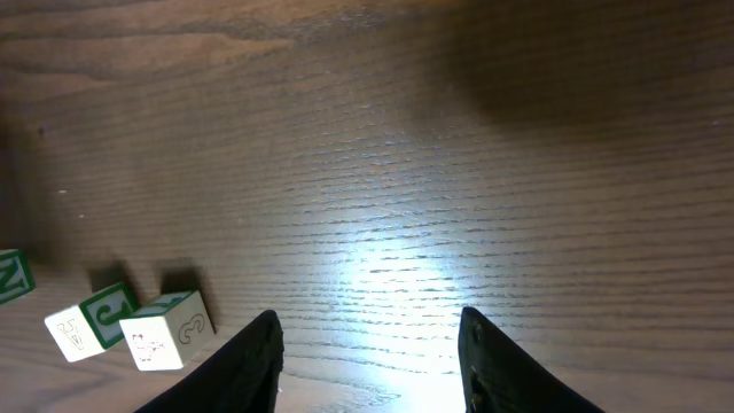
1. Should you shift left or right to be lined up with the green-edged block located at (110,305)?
left
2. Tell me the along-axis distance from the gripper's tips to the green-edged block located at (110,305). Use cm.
about 9.4 centimetres
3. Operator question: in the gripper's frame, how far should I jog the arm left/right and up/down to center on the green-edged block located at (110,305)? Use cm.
left 14.4 centimetres, down 6.8 centimetres
